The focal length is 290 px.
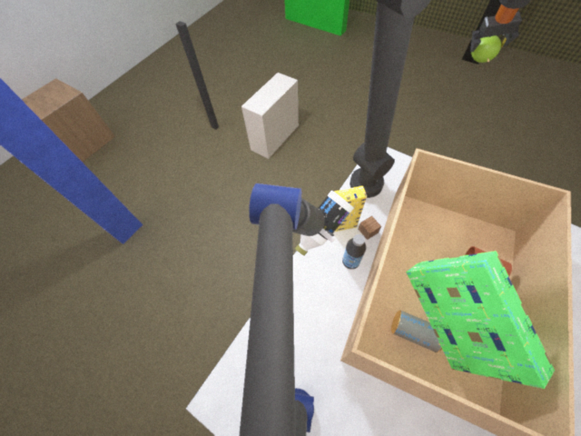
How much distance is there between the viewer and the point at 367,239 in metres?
0.962

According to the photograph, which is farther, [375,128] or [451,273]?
[375,128]

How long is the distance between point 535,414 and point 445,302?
0.883 ft

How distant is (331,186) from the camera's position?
223.8 centimetres

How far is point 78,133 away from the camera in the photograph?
2.320m

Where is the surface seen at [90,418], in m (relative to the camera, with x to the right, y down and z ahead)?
(-1.050, 1.050, 1.545)

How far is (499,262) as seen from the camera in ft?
1.967

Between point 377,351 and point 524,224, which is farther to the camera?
point 524,224

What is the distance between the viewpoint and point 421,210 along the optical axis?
1.013 m

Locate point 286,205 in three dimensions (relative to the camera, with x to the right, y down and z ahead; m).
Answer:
(-0.006, -0.018, 0.429)

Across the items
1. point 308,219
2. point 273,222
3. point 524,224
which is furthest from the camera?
point 524,224

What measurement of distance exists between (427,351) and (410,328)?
9.7 cm

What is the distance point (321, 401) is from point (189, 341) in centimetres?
120.9

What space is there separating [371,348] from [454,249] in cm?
41.6

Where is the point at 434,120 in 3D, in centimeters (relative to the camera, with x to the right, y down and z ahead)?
(124.7, -84.6, 255.3)

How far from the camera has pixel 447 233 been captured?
964mm

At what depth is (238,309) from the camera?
180.1 cm

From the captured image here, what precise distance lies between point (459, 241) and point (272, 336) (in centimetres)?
86.5

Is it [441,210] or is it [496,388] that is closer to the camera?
[496,388]

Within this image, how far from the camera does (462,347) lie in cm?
68.2

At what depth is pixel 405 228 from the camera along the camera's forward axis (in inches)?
38.57

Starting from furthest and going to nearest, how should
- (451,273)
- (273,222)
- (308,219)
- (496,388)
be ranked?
(496,388)
(451,273)
(308,219)
(273,222)

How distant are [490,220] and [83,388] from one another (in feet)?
6.948
